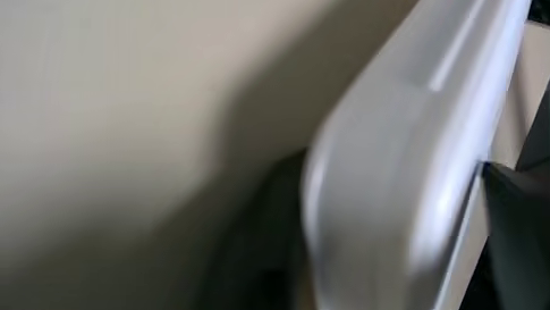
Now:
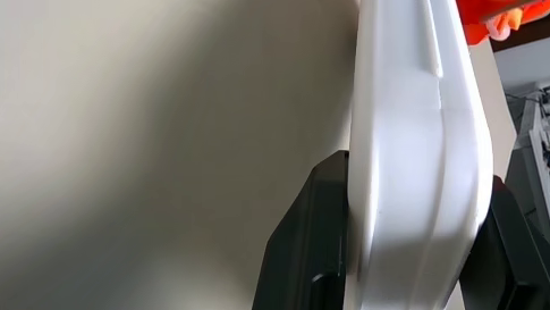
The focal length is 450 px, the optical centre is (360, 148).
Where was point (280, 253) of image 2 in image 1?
on the gripper
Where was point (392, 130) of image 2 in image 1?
moved
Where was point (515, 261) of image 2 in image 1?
on the gripper
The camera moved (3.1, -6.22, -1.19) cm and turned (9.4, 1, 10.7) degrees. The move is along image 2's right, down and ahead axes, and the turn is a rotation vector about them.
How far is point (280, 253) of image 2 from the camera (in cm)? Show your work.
In image 1: it moves with the camera, so can't triangulate
Estimated depth ≈ 8.6 cm
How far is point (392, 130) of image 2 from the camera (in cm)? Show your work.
In image 1: it moved, so can't triangulate
Estimated depth ≈ 9.1 cm
